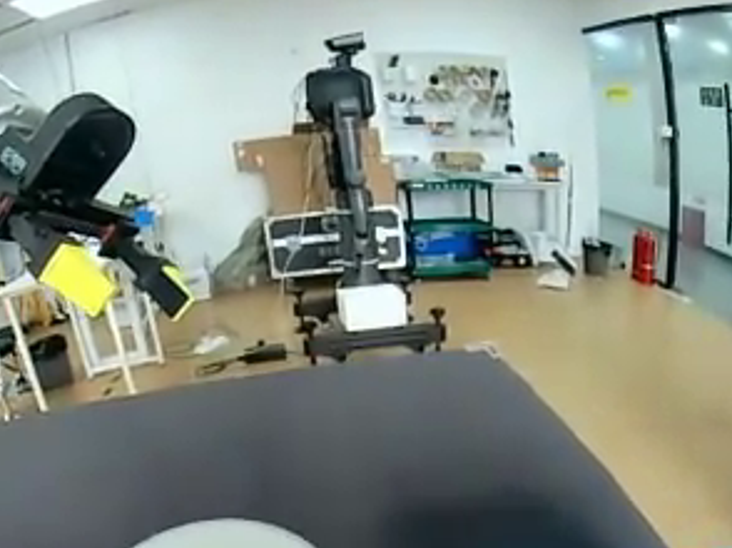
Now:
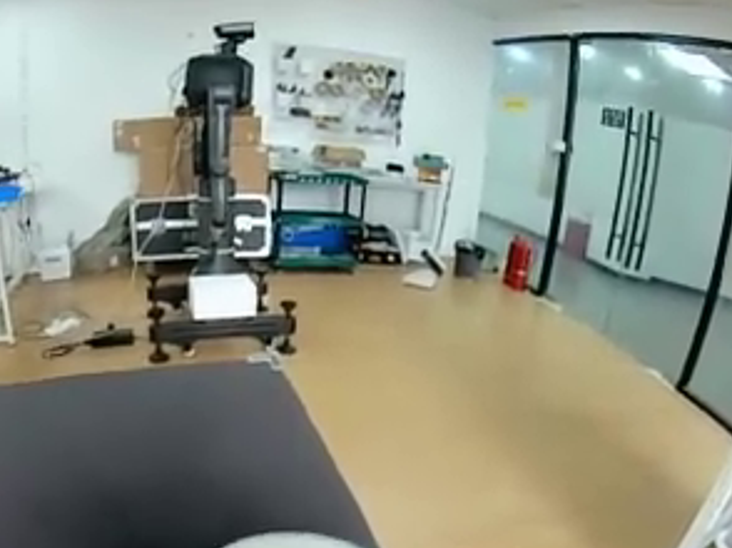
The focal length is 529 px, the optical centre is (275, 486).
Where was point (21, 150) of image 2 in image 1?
[143, 178]
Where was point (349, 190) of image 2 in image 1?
[475, 195]
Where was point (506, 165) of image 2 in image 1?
[618, 157]
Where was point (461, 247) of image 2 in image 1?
[588, 245]
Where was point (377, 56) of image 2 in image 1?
[477, 56]
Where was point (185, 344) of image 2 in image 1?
[340, 356]
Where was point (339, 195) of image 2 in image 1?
[466, 200]
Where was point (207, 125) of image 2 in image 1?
[337, 138]
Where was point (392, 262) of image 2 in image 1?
[523, 265]
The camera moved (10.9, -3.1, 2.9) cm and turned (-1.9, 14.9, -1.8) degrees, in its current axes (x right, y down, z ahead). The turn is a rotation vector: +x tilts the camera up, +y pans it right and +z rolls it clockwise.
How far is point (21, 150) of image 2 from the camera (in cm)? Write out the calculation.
In image 1: (143, 178)
Lens distortion: too large to triangulate
Depth ≈ 299.1 cm
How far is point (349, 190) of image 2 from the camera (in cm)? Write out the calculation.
In image 1: (475, 195)
Lens distortion: too large to triangulate
Depth ≈ 363.8 cm
